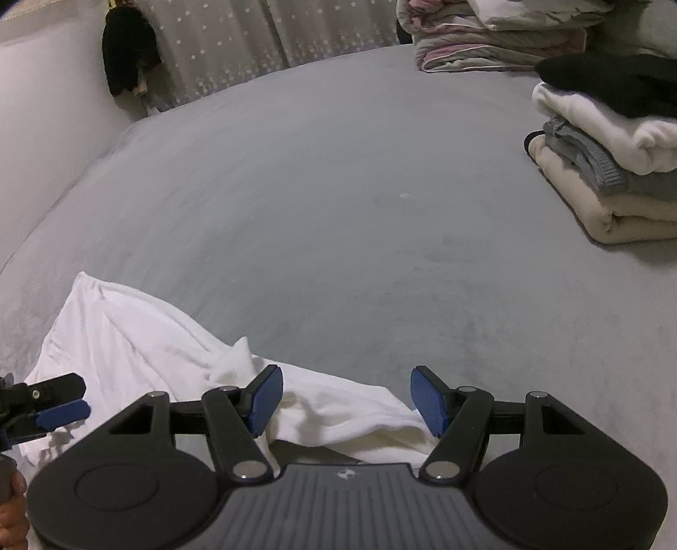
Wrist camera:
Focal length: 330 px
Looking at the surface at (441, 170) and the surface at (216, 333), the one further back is the surface at (441, 170).
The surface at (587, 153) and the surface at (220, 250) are 37.1 cm apart.
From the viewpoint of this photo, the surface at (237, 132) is 64.6 cm away.
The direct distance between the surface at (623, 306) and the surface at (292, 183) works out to 37.5 cm.
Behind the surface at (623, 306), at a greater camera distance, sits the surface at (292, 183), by 22.5 cm.
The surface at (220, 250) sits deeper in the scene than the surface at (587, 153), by 13.2 cm.
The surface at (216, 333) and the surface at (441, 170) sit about 28.6 cm from each other.
